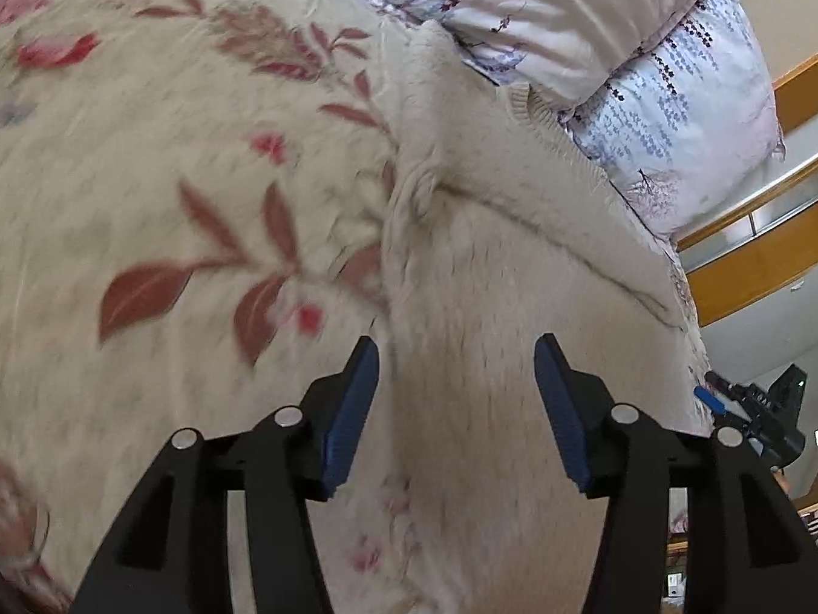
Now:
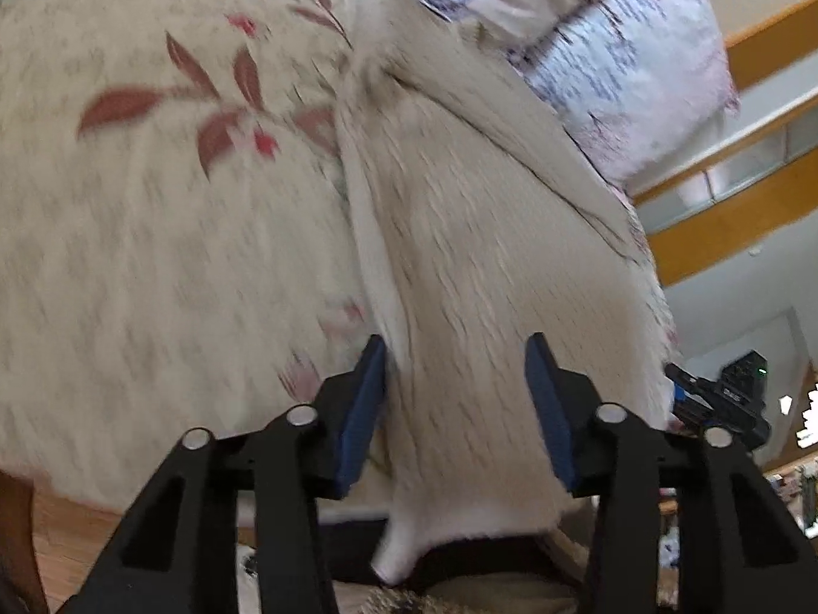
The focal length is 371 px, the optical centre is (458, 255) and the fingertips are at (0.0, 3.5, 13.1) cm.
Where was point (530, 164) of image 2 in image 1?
[583, 254]
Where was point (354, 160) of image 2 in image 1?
[405, 325]
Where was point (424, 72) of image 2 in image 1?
[475, 172]
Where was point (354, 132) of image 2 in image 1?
[404, 287]
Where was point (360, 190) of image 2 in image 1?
[414, 364]
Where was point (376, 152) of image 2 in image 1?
[427, 304]
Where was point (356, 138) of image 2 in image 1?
[406, 295]
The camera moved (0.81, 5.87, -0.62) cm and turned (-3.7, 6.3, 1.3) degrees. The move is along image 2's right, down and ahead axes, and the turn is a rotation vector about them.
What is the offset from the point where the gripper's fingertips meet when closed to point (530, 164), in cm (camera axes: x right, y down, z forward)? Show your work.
Match in image 1: (583, 254)
Lens distortion: small
Without the rotation = (583, 254) rotated by (3.7, -6.3, -1.3) degrees = (539, 228)
Disparity in y = 228 − 164 = 64 px
Pixels from centre = 228 − 255 = -27 px
Depth = (focal length × move down − pixels from centre × move ahead) ÷ disparity = (371 × 5.87 − (-27) × (-0.62)) ÷ 64 = (2177.77 − 16.74) ÷ 64 = 2161.03 ÷ 64 = 33.8 cm
Right of the camera ≈ 6.8 cm
Down from the camera ≈ -8.5 cm
Offset = (right, down, depth) − fingertips = (6.8, -8.5, 33.8) − (0.0, 3.5, 13.1) = (6.8, -12.0, 20.7) cm
Is that point where the fingertips would close? no
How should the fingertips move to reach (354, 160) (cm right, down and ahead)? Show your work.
Match in image 1: (405, 325)
Lens distortion: small
Without the rotation = (405, 325) rotated by (3.7, -6.3, -1.3) degrees = (365, 303)
Disparity in y = 303 − 160 = 143 px
Pixels from centre = 303 − 255 = 48 px
Depth = (focal length × move down − pixels from centre × move ahead) ÷ disparity = (371 × 5.87 − 48 × (-0.62)) ÷ 143 = (2177.77 − (-29.76)) ÷ 143 = 2207.53 ÷ 143 = 15.4 cm
Right of the camera ≈ -4.6 cm
Down from the camera ≈ -4.2 cm
Offset = (right, down, depth) − fingertips = (-4.6, -4.2, 15.4) − (0.0, 3.5, 13.1) = (-4.6, -7.7, 2.3) cm
Is that point where the fingertips would close? no
